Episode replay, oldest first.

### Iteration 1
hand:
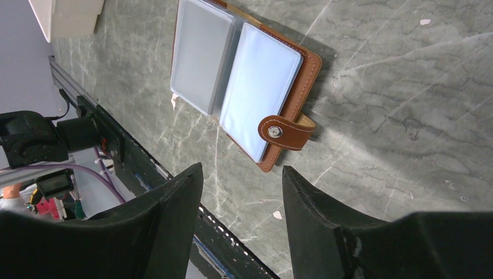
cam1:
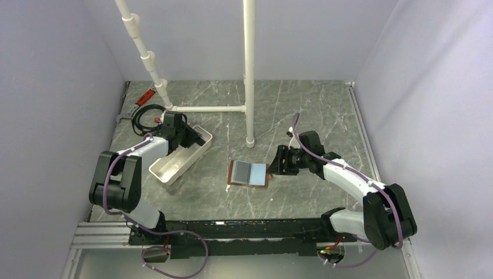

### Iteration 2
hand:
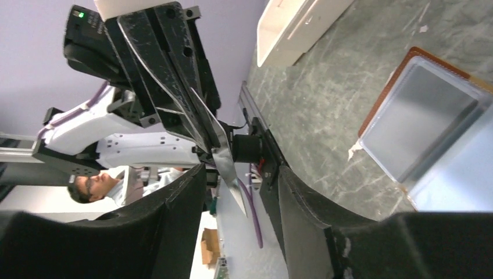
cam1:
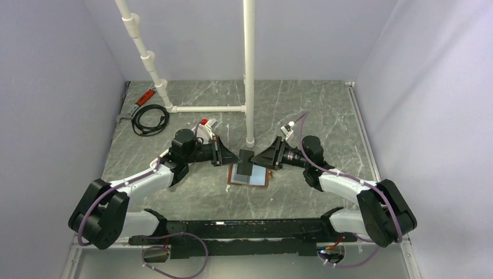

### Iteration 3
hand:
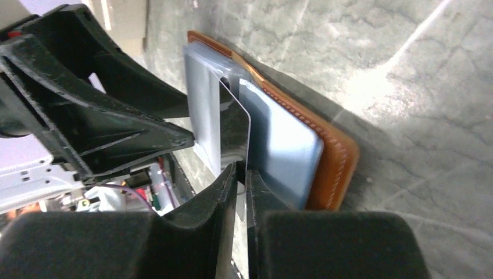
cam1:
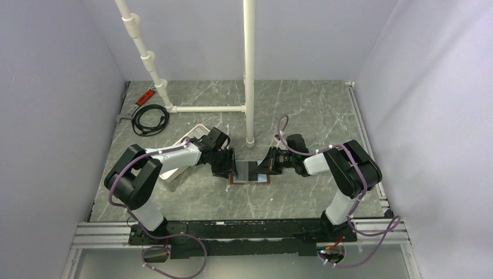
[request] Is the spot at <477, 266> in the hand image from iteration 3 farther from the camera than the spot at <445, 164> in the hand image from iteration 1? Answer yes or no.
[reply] no
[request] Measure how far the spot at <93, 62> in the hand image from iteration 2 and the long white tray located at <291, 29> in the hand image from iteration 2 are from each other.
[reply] 9.9in
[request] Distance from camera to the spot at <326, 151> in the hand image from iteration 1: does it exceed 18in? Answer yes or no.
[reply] no
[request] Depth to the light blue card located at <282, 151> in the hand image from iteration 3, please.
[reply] 4.5in
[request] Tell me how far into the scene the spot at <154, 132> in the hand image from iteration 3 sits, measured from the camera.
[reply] 7.4in
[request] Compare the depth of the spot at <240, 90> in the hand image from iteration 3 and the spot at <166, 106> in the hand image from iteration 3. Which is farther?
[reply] the spot at <166, 106> in the hand image from iteration 3
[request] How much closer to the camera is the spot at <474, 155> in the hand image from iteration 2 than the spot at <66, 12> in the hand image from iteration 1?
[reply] 6.5in
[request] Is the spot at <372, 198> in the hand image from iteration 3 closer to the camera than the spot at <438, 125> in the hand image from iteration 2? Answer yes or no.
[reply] yes
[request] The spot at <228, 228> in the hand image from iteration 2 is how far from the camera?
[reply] 32.5in
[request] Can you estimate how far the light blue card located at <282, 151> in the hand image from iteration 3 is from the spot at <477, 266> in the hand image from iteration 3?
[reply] 2.8in
